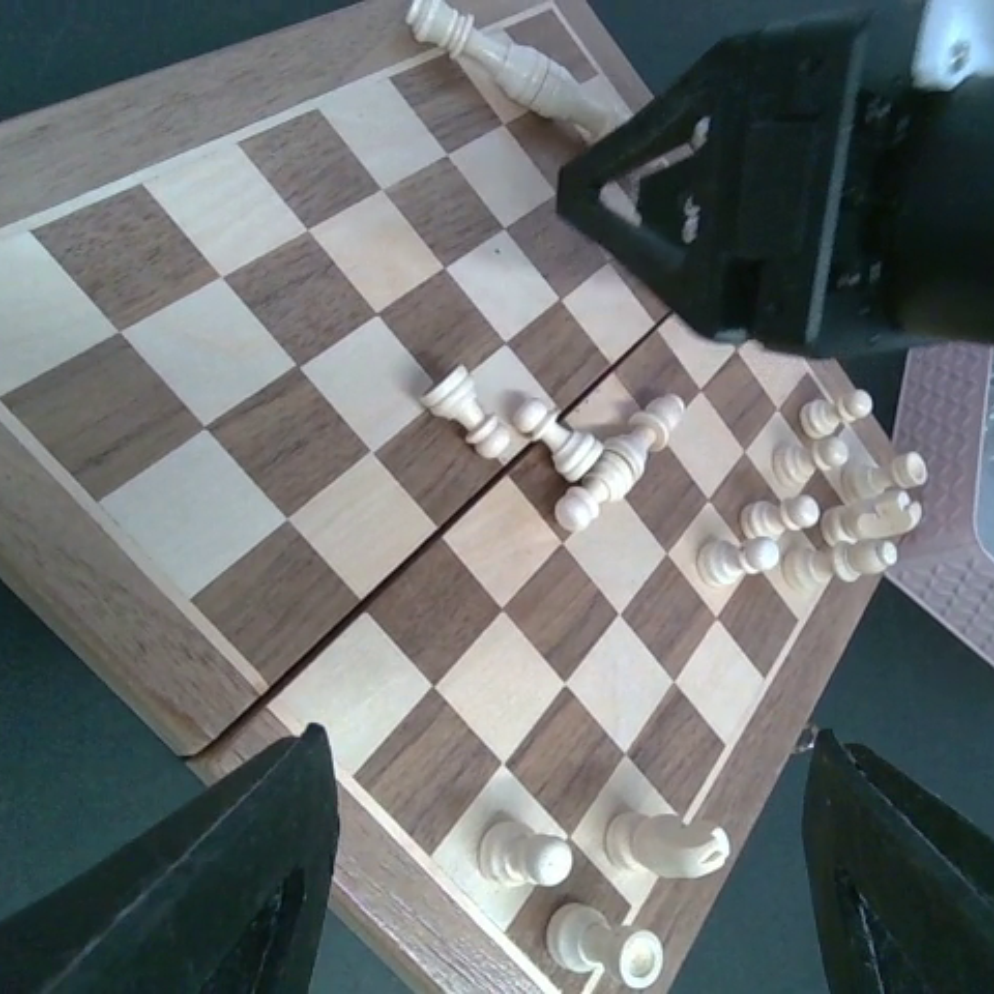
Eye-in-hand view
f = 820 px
**What would it take, sideways and vertically, for the arm to point at the pawn at <587, 943>?**
Centering the claw on the pawn at <587, 943> means moving it 0.3 cm right and 12.2 cm down.

**Along the gripper's axis, how far is the board at <558, 682> ahead of the jaws?**
Along where the gripper points, the separation between its tips and the board at <558, 682> is 12.1 cm.

**After going 4 cm forward, am I still short of the pawn at <587, 943>?**
yes

**What side-to-side motion aligns the claw with the board at <558, 682>?**
Relative to the jaws, the side-to-side position of the board at <558, 682> is 0.6 cm left.

